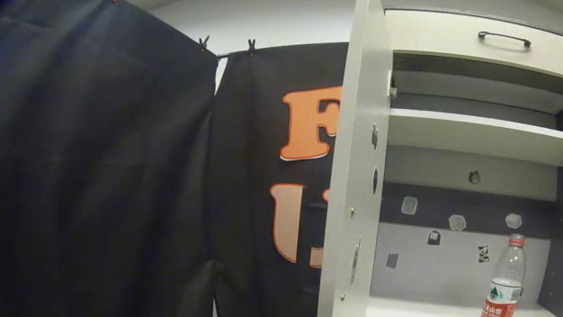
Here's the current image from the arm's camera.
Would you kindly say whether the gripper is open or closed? I'm sorry, but the gripper isn't visible in this photo, so I can't tell.
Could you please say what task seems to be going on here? Unclear, possibly reaching into a cabinet
What's the range from the camera to the dark handle near [504, 38], in cm? Answer in JSON. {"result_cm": 43.3}
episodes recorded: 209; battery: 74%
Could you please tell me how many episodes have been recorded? So far, 209 episodes have been recorded.
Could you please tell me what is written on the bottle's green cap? The bottle's cap is actually red rather than green, and no writing can be made out on it.
